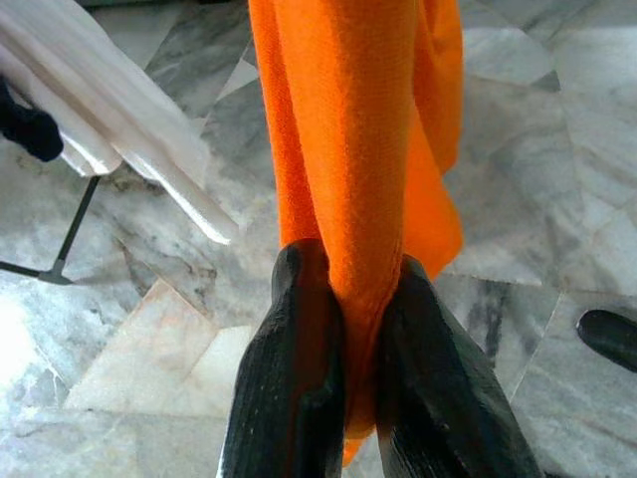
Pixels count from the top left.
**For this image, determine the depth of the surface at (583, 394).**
605 mm

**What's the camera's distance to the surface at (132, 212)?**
984 mm

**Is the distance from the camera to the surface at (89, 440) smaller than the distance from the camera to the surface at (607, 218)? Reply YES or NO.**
NO

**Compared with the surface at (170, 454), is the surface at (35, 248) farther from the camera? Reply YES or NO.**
YES

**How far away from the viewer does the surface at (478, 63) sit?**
889 mm

